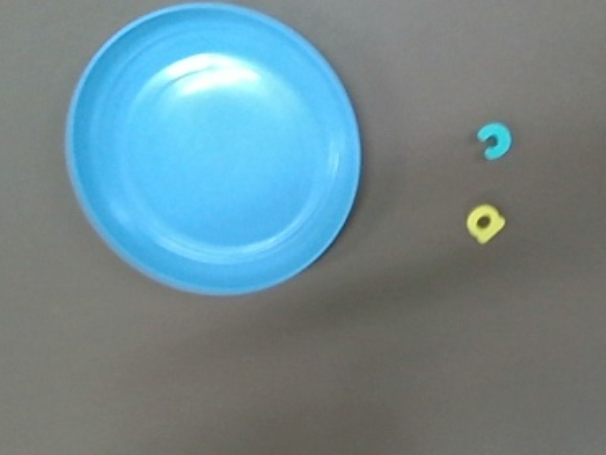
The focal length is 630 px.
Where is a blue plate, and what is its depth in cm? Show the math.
Position in the image: (214, 142)
Endpoints: (67, 148), (359, 148)
Size in pixels = 359 - 67 = 292 px
Actual size ~ 19.6 cm
Depth = focal length * actual size / size in pixels = 630 * 19.6 / 292 = 42.3 cm
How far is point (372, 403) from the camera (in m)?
0.523
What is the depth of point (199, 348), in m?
0.498
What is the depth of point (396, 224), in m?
0.478
